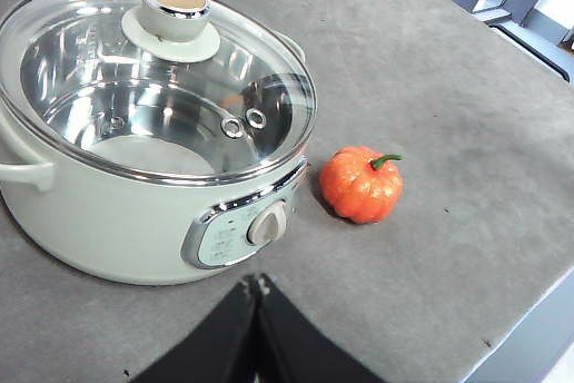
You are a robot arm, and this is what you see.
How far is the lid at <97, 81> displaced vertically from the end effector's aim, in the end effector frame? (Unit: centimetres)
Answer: Up by 0.3cm
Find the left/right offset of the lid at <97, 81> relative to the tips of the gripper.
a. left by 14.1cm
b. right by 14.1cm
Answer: a
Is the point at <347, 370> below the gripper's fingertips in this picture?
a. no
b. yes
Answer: b
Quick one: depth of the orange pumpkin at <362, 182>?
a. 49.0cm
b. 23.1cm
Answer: a
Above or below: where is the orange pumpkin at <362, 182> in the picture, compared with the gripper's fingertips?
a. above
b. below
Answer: a
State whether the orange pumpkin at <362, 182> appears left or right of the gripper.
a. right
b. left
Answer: a
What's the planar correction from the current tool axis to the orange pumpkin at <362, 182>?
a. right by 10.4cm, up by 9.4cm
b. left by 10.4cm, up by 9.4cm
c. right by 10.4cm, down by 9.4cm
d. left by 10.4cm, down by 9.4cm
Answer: c
